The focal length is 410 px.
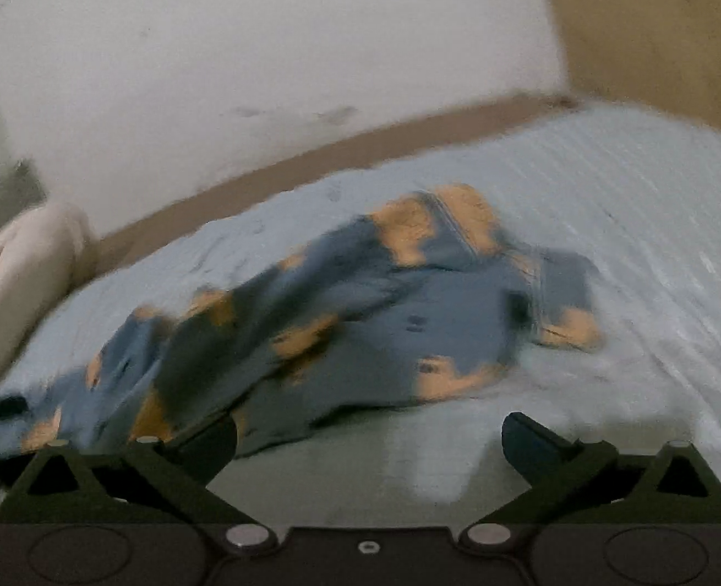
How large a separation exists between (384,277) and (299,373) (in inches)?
3.79

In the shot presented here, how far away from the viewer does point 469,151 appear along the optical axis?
535 millimetres

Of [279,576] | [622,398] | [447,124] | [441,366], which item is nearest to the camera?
[279,576]

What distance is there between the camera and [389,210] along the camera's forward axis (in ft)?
1.057

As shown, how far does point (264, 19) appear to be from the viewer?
1164mm

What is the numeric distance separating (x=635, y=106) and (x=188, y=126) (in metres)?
1.451

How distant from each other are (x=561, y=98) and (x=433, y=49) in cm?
44.7

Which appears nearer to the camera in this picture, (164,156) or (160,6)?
(160,6)

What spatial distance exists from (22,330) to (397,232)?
791 millimetres

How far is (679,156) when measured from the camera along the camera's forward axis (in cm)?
32.7

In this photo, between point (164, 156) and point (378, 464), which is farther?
point (164, 156)

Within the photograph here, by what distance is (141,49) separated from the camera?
121.3 centimetres

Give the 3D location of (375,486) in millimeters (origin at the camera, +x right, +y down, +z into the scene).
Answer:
(6, 83, 162)

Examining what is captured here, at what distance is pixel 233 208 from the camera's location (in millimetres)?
1012

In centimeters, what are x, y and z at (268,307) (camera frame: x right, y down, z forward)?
(-6.5, 1.0, 28.5)

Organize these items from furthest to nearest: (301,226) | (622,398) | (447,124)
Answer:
(447,124)
(301,226)
(622,398)

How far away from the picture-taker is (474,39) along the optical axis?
114.9 cm

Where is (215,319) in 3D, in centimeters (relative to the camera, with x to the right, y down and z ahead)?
(-10.3, 1.8, 27.9)

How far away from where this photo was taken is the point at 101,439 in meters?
0.246

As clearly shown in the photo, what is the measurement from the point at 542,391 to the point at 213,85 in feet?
4.992

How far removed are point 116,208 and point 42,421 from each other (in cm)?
157.8

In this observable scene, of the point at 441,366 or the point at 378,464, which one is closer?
the point at 378,464

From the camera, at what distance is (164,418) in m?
0.240
